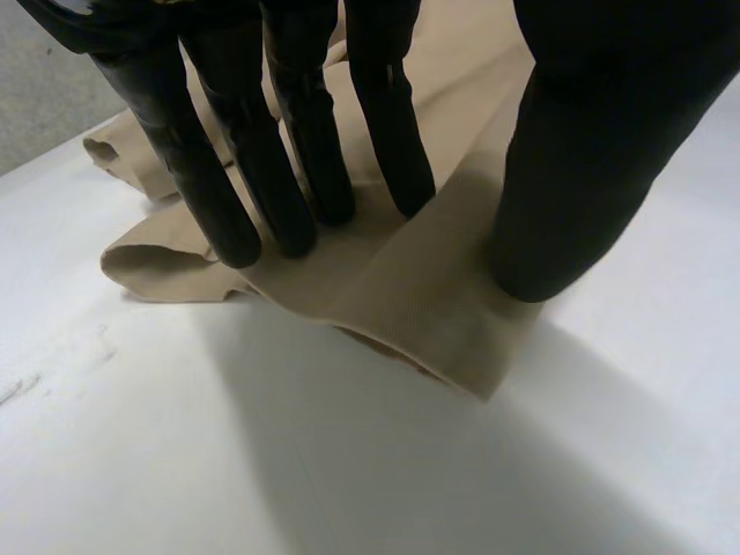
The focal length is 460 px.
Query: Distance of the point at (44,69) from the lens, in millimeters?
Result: about 598 mm
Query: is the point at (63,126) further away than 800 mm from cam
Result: nope
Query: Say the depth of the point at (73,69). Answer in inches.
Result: about 24.1 in
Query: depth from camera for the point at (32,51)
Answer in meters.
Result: about 0.584 m
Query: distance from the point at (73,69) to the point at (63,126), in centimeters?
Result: about 7.8 cm
